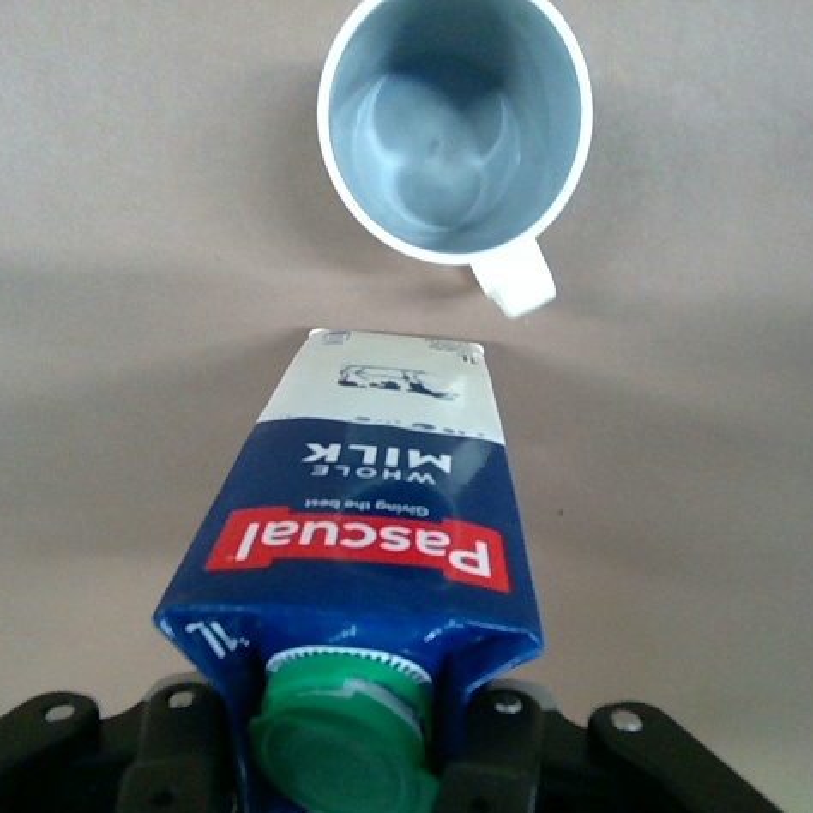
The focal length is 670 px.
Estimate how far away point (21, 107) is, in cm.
27.8
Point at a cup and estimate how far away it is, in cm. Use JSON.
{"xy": [457, 102], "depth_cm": 27.3}
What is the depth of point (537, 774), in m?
0.092
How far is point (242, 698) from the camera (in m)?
0.114
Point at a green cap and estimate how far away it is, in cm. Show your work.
Pixel: (338, 728)
Edge pixels: (251, 737), (422, 737)
Apparent span = 422 − 251 = 171 px
Real span ≈ 2.8 cm
Depth = focal length × real span ÷ apparent span = 670 × 2.8 ÷ 171 = 11.0 cm
